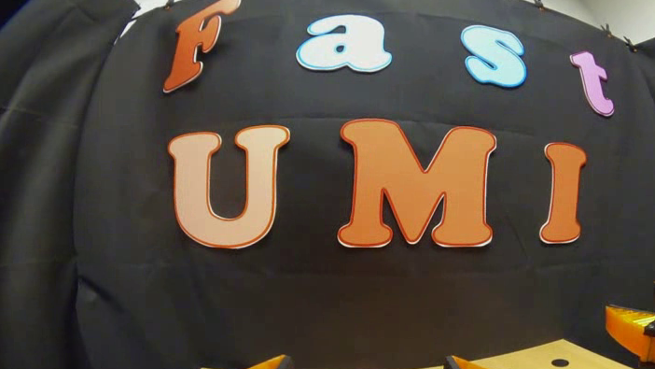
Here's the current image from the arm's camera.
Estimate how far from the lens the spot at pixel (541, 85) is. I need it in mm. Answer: roughly 684 millimeters
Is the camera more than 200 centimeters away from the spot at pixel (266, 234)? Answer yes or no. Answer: no
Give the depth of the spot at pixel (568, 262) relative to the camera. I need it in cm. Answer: roughly 60.5 centimeters
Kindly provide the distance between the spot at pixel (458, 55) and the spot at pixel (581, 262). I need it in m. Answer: roughly 0.765 meters
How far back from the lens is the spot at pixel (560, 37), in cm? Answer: roughly 71.8 centimeters
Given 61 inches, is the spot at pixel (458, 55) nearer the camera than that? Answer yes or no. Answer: yes
